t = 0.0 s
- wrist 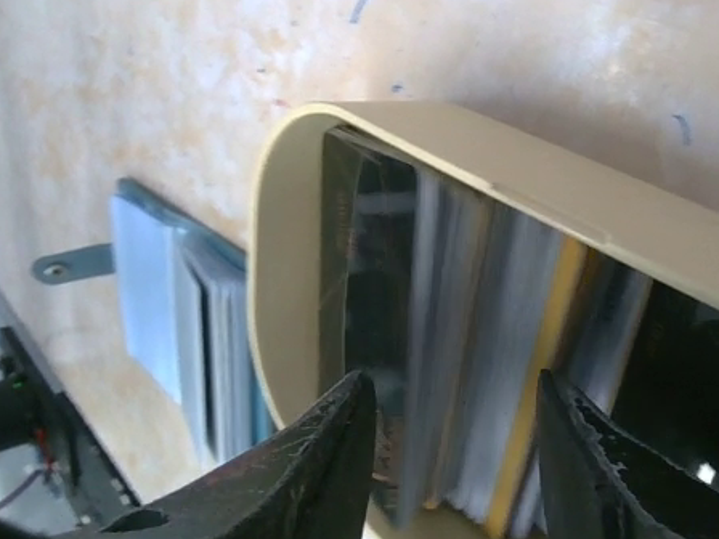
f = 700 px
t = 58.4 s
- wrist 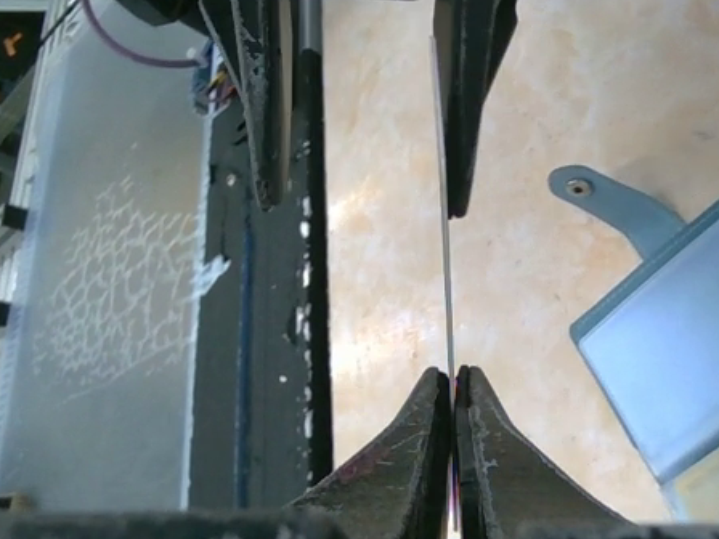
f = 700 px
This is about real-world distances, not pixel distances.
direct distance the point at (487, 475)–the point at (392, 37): 392 mm
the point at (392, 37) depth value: 439 mm
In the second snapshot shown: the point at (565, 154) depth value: 308 mm
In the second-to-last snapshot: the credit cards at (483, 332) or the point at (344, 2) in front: The credit cards at (483, 332)
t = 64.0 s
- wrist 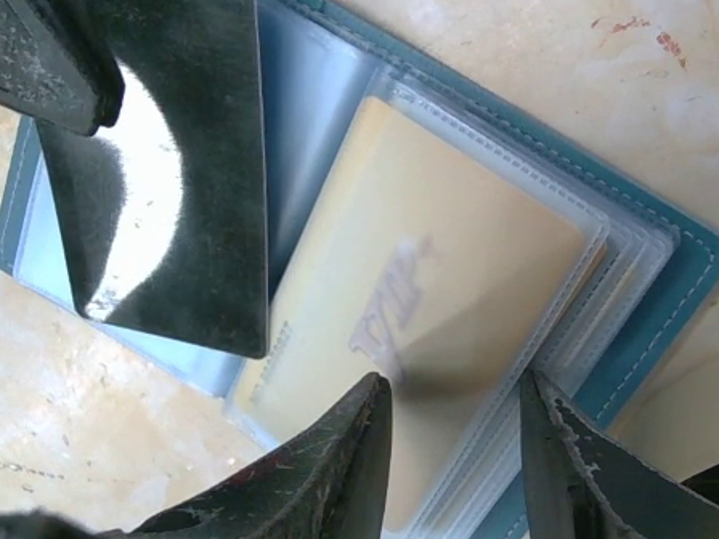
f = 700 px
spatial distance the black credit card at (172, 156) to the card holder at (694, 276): 114 mm
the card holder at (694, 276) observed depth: 138 mm
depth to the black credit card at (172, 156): 157 mm
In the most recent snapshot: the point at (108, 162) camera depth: 163 mm
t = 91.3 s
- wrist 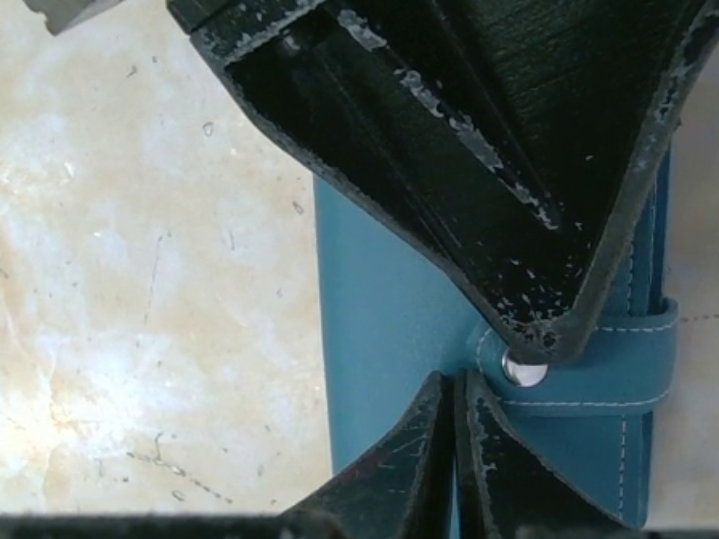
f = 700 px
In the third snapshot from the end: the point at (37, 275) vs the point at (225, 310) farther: The point at (37, 275)
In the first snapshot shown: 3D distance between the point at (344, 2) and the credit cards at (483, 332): 121 mm
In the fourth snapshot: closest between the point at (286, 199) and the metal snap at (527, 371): The metal snap at (527, 371)
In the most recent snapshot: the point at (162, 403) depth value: 198 mm
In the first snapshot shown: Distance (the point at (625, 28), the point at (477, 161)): 46 mm
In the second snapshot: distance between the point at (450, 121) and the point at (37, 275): 739 mm
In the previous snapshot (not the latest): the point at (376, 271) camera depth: 149 mm
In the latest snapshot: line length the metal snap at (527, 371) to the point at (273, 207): 76 mm
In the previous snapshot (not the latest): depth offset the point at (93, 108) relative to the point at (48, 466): -76 mm
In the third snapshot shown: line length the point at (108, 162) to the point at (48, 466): 113 mm
